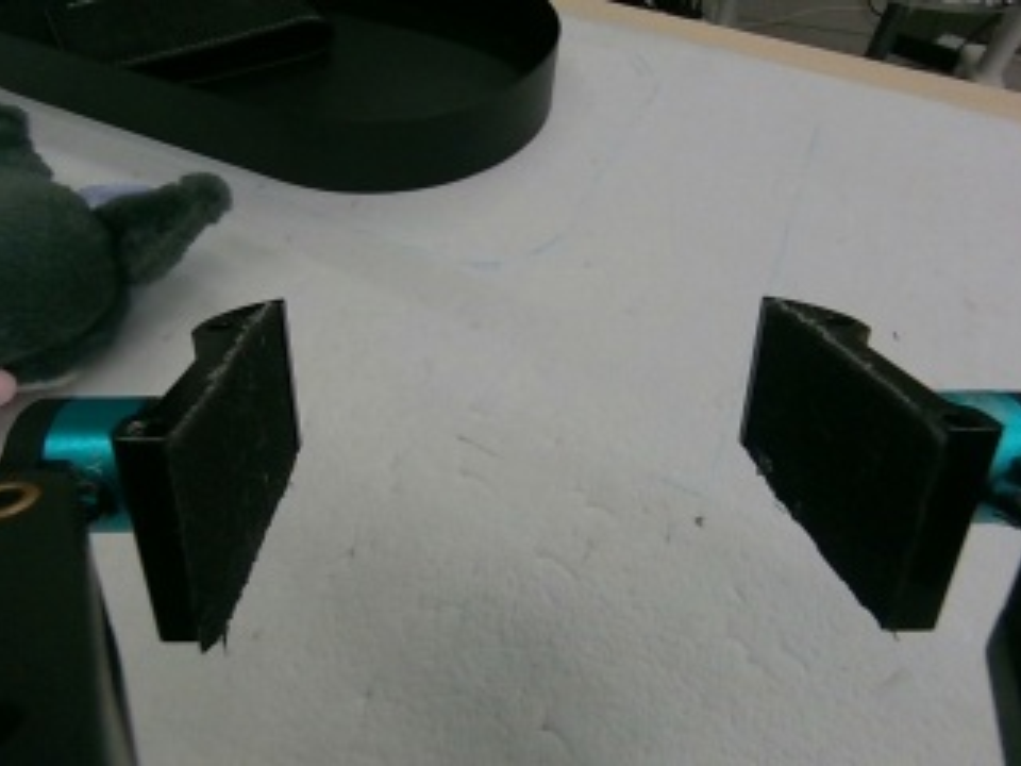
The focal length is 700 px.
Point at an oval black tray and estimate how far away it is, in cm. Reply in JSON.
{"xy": [425, 75], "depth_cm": 31.2}
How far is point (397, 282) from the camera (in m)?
0.227
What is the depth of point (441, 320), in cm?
21.6
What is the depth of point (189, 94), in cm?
25.1
